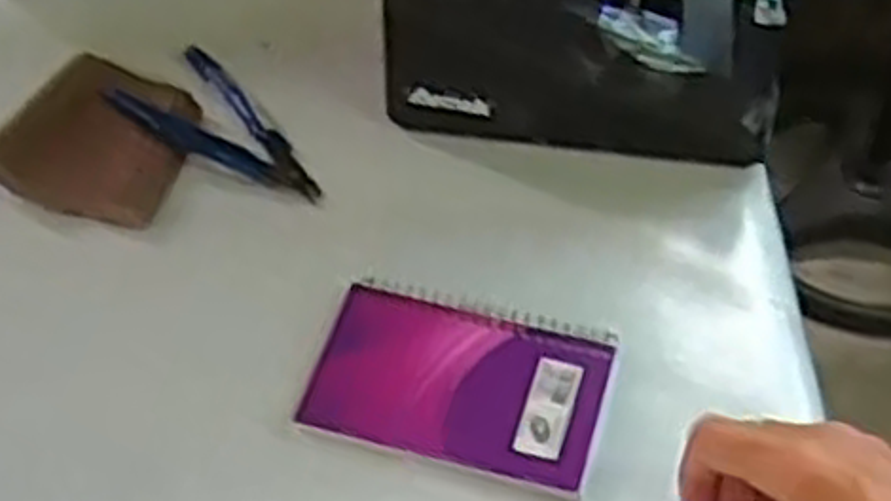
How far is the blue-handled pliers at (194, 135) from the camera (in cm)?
68.0
